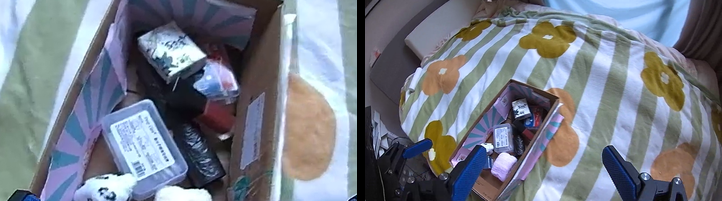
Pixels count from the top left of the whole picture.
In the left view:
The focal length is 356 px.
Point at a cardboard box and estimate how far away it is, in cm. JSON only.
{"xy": [254, 145], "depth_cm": 32.6}
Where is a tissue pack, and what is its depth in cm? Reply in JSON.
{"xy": [171, 49], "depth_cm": 39.1}
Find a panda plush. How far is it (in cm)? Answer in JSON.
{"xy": [105, 197], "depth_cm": 29.1}
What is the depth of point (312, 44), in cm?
46.8
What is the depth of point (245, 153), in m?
0.34
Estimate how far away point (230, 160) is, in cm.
38.0
